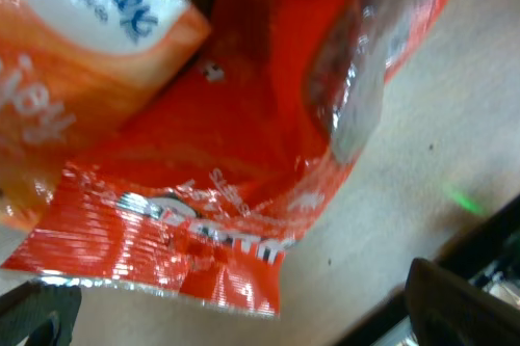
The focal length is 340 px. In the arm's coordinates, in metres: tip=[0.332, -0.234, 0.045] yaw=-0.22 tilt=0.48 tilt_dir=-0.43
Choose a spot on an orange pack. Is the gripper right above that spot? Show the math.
Orange pack: pixel (187, 202)
Going straight down, the gripper lands at: (219, 241)
Offset right in the picture: about -0.010 m
Offset up in the picture: about 0.023 m
Picture right, in the arm's axes = (cos(yaw), sin(yaw)) = (cos(-0.22), sin(-0.22)) = (0.976, -0.218)
Picture up, in the arm's axes = (-sin(yaw), cos(yaw)) = (0.218, 0.976)
Move = offset right * picture right + offset up * picture up = -0.010 * (0.976, -0.218) + 0.023 * (0.218, 0.976) = (-0.005, 0.025) m
Target = tip + move = (0.332, -0.234) + (-0.005, 0.025) = (0.327, -0.209) m
Length of the move = sqrt((-0.005)^2 + 0.025^2) = 0.025 m
Lined up (within 0.02 m)? 0.025 >= 0.02, so no
